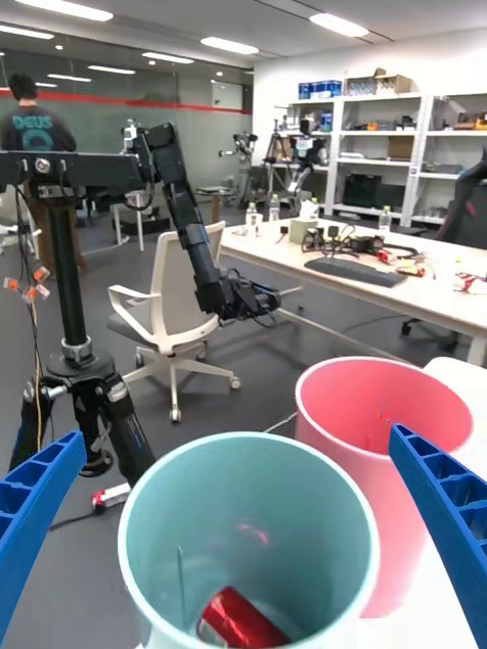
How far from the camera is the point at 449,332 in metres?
2.93

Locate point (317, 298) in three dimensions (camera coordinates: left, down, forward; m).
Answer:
(-0.664, -0.229, 3.610)

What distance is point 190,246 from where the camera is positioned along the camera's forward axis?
55.6cm

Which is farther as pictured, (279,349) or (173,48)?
(173,48)

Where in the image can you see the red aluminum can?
(239, 620)

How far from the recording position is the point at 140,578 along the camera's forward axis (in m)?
0.26

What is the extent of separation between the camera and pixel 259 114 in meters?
7.69

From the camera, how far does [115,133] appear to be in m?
6.56

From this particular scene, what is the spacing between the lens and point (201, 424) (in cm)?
196.9

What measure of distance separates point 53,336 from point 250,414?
1634 mm

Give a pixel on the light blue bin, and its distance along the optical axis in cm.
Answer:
(248, 508), 34.6 cm

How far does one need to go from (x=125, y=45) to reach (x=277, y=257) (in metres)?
6.18

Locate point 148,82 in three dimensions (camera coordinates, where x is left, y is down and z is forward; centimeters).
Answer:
(157.3, -403.0, 661.9)

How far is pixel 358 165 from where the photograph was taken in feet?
22.88

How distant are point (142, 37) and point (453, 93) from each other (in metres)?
4.75

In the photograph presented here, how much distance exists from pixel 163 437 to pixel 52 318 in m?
1.78

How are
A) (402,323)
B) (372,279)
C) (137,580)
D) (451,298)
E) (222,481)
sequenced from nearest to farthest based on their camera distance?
(137,580)
(222,481)
(451,298)
(372,279)
(402,323)

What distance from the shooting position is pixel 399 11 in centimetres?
507.6

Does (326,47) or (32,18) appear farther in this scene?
(326,47)
